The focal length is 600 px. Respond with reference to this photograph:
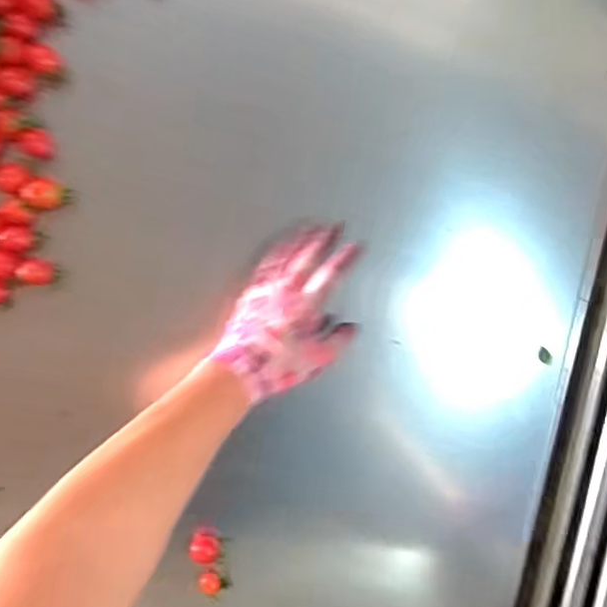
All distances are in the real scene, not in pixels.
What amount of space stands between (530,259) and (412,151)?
0.196 meters

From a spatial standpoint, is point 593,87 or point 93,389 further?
point 93,389

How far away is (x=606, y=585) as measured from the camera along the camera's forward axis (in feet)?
2.086

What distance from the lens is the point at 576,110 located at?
0.627 meters

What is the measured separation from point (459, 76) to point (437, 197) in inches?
5.79

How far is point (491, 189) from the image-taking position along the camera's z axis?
2.307ft

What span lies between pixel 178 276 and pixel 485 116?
425 millimetres

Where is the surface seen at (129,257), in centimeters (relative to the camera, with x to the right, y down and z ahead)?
(-20.9, -5.8, 73.4)

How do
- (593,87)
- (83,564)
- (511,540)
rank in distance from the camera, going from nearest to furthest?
1. (83,564)
2. (593,87)
3. (511,540)

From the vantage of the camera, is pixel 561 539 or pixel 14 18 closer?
pixel 14 18

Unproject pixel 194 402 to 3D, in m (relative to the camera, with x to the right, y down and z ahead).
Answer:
(-0.076, 0.069, 0.433)

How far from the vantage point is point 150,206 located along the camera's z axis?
2.380 feet

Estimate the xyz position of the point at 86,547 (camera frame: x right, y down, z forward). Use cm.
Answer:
(-11.4, 12.8, 33.3)

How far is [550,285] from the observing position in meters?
0.668

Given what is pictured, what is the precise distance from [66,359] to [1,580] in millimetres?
421

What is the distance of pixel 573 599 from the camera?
64.9 centimetres

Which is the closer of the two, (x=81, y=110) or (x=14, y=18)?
(x=14, y=18)

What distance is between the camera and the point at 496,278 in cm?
71.5

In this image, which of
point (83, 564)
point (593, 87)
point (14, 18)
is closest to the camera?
point (83, 564)

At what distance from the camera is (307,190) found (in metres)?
0.768

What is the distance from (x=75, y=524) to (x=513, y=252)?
1.797ft

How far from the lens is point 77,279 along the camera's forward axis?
2.308 ft

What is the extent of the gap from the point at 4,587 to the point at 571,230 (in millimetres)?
602
